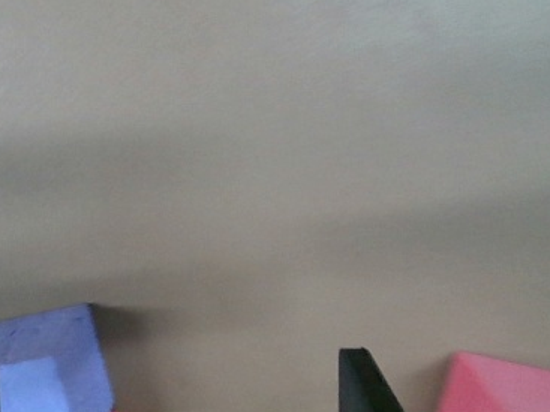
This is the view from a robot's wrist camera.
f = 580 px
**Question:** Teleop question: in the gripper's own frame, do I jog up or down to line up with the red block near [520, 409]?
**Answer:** Down

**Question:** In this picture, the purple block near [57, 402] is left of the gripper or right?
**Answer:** Left

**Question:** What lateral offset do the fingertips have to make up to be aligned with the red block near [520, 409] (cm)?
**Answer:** Right: 15.5 cm

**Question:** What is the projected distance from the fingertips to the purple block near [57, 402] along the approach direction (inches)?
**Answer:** 3.7 in

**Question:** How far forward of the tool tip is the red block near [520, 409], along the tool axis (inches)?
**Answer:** 3.6 in

